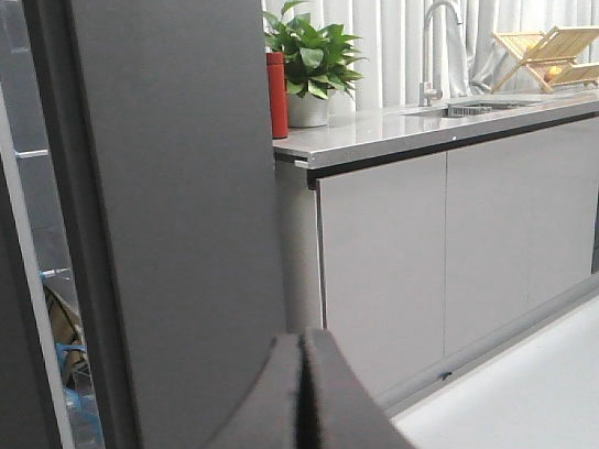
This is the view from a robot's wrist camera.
What's the camera's distance to the spot at pixel (189, 119), in cm?
85.9
Q: distance between the spot at pixel (429, 247) and the spot at pixel (197, 160), in cm?
73.6
Estimate how far from the lens the spot at pixel (197, 160) is. (in cm)
88.0
I'd like the distance from the camera to the spot at pixel (429, 247). (in cm)
139.4
Depth reading at the spot at pixel (131, 66), in cm?
77.6
